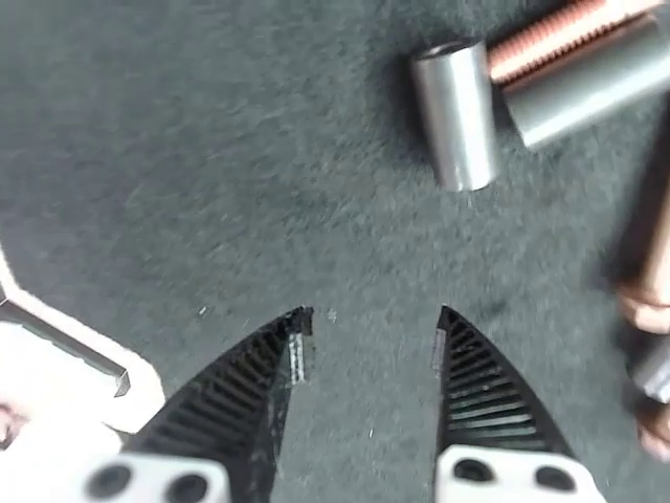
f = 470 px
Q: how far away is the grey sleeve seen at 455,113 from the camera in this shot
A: 0.124m.
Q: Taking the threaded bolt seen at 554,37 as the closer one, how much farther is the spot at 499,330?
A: 0.061m.
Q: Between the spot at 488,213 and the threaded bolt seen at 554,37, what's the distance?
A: 0.056m.
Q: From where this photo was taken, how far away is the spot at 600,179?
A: 0.148m.
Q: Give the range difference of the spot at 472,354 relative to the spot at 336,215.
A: -0.056m.
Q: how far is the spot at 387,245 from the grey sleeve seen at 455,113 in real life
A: 0.057m.
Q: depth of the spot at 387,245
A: 0.167m.
